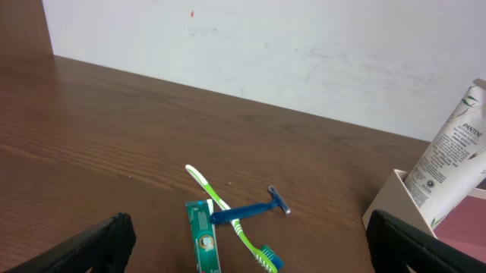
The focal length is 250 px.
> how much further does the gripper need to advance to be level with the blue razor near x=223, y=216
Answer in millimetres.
Roughly 145 millimetres
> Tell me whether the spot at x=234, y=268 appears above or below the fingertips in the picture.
Below
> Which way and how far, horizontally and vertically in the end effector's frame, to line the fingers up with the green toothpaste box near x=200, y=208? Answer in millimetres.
Left 53 millimetres, down 133 millimetres
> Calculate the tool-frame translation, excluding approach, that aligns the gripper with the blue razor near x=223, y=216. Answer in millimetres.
Left 24 millimetres, down 136 millimetres
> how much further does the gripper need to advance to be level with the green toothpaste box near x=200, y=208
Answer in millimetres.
Roughly 155 millimetres
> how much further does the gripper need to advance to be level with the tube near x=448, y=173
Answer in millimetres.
Roughly 132 millimetres
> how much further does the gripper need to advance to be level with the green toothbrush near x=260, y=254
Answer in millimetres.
Roughly 108 millimetres
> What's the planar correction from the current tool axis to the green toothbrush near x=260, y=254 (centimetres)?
Right 1.7 centimetres, down 15.3 centimetres
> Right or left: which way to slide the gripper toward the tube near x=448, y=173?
Right
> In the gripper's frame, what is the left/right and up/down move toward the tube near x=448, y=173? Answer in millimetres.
Right 202 millimetres, down 67 millimetres
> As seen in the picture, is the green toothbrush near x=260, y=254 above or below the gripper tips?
Below
